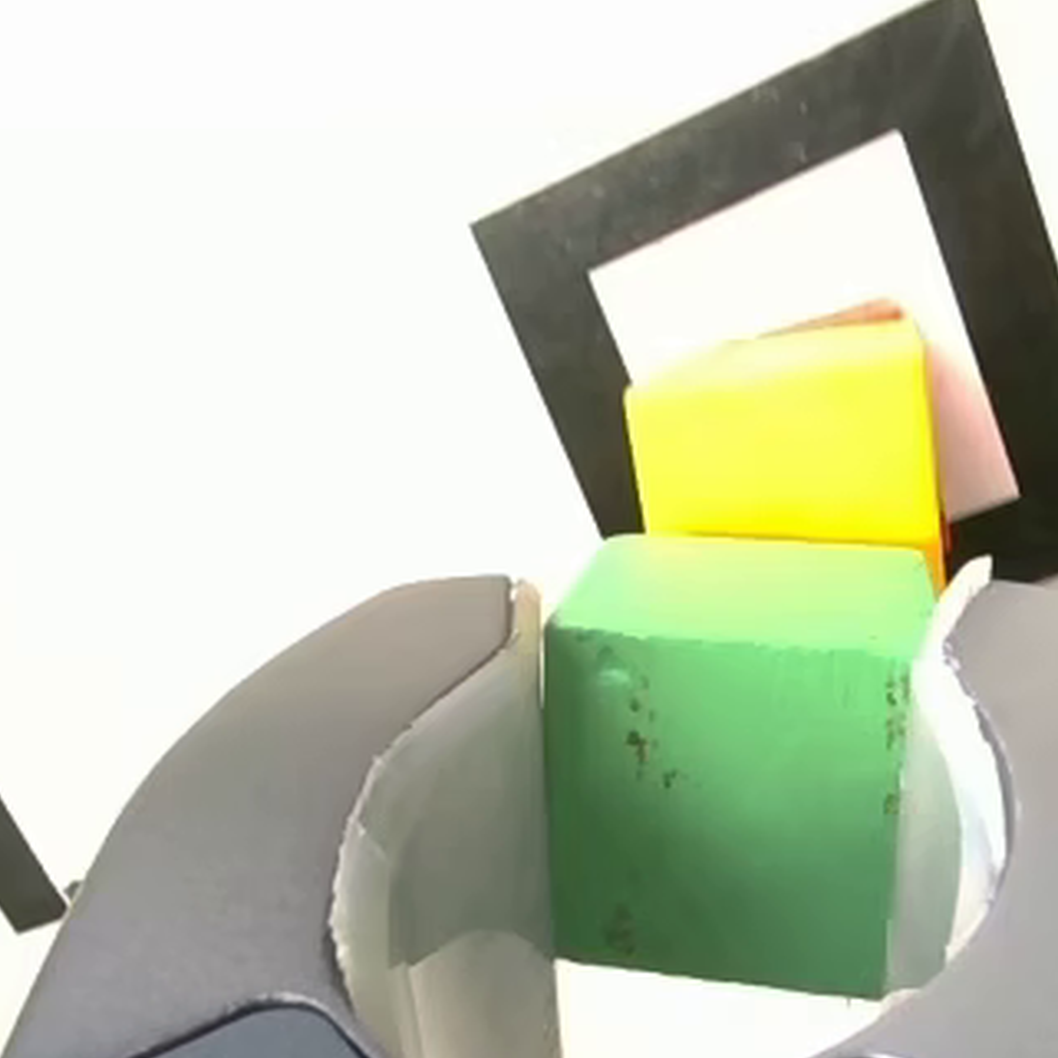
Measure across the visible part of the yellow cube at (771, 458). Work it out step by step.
Physical size ≈ 4.0 cm
Endpoints: (636, 470), (934, 444)
Size in the image = √((934 − 636)² + (470 − 444)²) = 299 px
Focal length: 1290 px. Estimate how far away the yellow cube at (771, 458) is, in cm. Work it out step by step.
Distance = focal length × physical size / size in the image = 1290 × 4.0 / 299 = 17.3 cm
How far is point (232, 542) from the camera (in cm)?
28.5
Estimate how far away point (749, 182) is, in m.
0.236
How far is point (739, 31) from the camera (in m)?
0.227
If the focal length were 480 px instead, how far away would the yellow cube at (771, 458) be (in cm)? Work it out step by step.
Distance = focal length × physical size / size in the image = 480 × 4.0 / 299 = 6.4 cm
